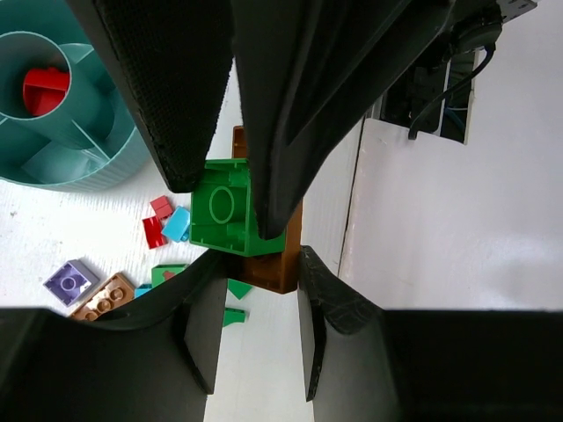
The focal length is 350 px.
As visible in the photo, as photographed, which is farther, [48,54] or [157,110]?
[48,54]

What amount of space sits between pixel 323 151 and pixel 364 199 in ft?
1.012

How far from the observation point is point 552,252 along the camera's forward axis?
43.1cm

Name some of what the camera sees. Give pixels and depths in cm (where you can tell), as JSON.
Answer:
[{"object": "red brick", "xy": [44, 87], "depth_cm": 26.4}, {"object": "teal bowl", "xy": [88, 171]}]

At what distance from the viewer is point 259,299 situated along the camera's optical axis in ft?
1.230

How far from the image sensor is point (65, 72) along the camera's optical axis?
0.903 feet

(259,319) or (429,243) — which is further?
(429,243)

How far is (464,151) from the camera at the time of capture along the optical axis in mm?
415

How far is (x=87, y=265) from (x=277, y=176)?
0.335 meters

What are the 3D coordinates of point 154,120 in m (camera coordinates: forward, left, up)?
(0.093, 0.033, 0.025)

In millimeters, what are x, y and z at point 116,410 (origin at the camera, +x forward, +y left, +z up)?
(54, 25, -31)

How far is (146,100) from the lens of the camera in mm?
88

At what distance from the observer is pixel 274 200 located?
8.9cm

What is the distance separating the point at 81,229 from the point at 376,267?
31.8 centimetres

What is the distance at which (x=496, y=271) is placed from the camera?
16.40 inches

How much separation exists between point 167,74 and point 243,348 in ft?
1.096

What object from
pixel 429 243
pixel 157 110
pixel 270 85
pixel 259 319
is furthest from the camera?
pixel 429 243

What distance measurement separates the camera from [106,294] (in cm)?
34.4
